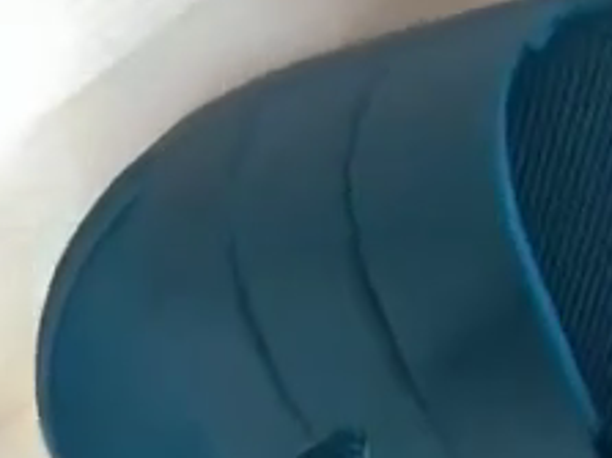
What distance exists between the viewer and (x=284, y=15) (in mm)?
156

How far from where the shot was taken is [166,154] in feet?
0.545

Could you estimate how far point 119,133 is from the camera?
0.173 metres

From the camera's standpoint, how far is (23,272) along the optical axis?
19.3 centimetres

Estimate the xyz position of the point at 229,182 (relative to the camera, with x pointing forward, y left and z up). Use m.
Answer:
(0.152, 0.012, 0.008)

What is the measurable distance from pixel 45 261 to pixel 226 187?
5.8 cm

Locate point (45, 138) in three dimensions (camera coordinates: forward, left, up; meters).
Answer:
(0.177, 0.049, 0.017)

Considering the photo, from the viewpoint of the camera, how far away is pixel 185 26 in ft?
0.527

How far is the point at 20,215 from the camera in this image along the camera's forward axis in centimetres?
18.6

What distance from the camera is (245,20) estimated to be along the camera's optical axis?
0.518 ft

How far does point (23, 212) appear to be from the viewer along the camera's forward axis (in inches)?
7.31

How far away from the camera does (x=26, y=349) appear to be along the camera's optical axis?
0.202 meters

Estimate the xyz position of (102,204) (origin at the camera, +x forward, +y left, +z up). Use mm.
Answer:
(174, 38, 4)
